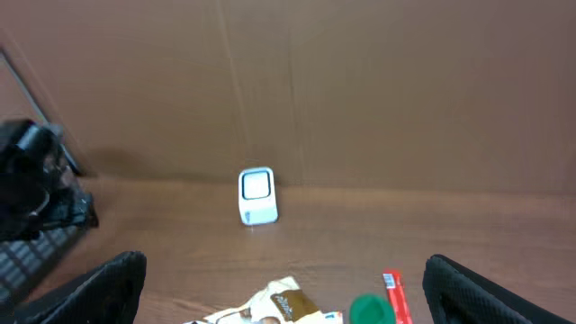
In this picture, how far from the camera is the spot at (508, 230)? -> 61.4 centimetres or so.
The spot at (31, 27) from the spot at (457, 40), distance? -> 102.2 centimetres or so.
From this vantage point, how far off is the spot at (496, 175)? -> Its depth is about 68.5 centimetres.
